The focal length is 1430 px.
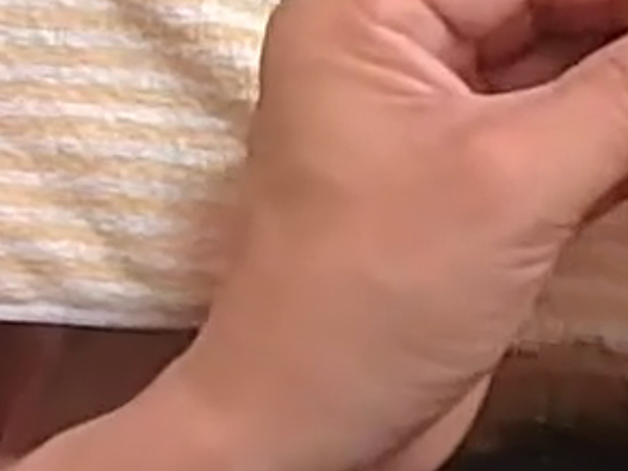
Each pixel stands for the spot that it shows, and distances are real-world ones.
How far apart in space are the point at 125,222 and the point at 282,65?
7.3 centimetres

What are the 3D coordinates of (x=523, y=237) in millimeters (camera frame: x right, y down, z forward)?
(36, 1, 263)

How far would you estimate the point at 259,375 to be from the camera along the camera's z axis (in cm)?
26.7

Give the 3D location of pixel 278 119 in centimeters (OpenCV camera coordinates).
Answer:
(-0.7, -2.2, 28.2)

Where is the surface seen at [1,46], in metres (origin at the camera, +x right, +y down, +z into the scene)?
(-0.075, -0.046, 0.340)

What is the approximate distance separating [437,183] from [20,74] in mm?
123

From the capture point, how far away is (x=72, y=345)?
1.259 feet

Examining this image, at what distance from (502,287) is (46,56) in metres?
0.133

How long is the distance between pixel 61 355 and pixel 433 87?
0.488 ft

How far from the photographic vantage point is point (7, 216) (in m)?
0.340

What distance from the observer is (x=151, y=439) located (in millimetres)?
272

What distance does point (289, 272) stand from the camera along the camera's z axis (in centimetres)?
26.8

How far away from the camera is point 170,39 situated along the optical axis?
33.8cm

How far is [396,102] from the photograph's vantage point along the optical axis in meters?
0.276

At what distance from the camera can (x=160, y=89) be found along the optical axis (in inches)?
13.50

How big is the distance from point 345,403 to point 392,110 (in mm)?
55

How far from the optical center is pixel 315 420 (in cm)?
26.7
